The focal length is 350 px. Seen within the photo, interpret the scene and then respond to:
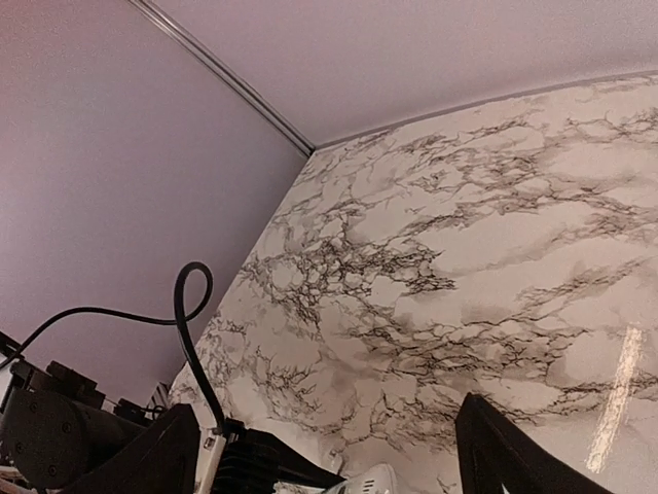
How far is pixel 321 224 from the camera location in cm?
64.6

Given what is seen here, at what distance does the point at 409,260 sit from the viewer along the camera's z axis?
1.410ft

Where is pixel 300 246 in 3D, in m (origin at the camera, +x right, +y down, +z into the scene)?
(-0.037, 0.004, 0.653)

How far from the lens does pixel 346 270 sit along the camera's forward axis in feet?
1.682

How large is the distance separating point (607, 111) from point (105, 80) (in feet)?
3.103

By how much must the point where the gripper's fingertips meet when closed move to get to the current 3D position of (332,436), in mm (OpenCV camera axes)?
(11, 160, 257)

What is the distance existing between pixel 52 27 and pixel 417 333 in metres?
0.982

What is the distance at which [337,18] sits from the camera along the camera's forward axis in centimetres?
53.4

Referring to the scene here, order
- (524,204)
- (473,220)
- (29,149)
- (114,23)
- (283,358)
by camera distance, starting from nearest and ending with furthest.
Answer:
(524,204)
(473,220)
(283,358)
(29,149)
(114,23)

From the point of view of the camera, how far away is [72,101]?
0.622 meters

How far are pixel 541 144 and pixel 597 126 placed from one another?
79 mm

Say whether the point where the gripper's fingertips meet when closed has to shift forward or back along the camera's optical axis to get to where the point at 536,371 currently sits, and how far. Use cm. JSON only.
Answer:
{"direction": "forward", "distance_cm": 15.0}

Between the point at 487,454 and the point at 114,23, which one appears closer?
the point at 487,454

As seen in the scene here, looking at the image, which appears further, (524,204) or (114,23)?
(114,23)

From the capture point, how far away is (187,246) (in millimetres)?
800

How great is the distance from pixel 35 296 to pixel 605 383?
3.045 feet

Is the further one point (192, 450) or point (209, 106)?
point (209, 106)

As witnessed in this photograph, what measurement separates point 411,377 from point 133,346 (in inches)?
26.28

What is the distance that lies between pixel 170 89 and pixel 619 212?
2.941ft

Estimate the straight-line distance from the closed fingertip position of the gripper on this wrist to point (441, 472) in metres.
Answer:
0.232

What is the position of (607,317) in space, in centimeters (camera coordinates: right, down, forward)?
(23.3, 5.9, 21.9)

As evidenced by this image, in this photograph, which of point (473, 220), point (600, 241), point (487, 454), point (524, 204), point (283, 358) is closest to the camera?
point (487, 454)

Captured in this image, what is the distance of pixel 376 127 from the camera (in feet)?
2.479

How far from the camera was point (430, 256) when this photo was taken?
0.410 metres

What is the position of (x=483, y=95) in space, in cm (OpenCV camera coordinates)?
(27.4, -25.1, 51.9)

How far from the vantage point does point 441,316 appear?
34.9cm

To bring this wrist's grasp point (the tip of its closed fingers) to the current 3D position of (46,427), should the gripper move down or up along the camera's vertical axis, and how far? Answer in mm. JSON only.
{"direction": "down", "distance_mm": 48}
